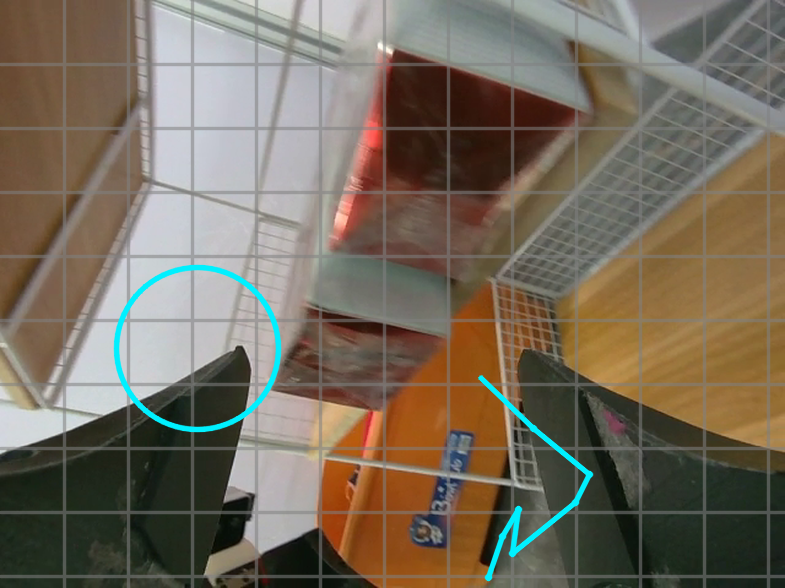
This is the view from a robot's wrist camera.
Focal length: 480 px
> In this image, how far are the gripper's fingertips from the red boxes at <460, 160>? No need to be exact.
Around 7 centimetres to the red boxes at <460, 160>.
